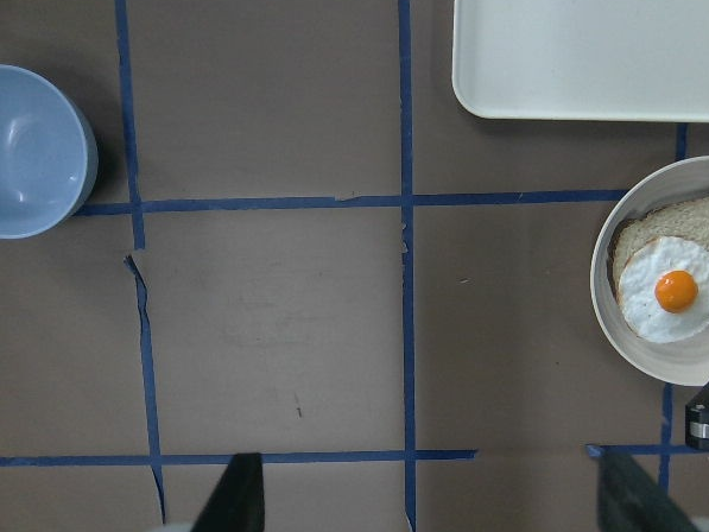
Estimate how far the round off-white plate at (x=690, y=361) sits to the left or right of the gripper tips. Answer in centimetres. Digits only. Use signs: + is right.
26
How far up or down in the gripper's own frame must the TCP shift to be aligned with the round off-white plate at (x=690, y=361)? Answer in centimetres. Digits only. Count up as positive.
-6
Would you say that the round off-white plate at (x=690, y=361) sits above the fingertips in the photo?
yes
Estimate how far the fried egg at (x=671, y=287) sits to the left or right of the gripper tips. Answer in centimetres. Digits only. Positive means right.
23
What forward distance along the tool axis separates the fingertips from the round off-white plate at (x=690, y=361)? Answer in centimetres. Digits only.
33
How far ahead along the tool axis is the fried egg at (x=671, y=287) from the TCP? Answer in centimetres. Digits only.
31
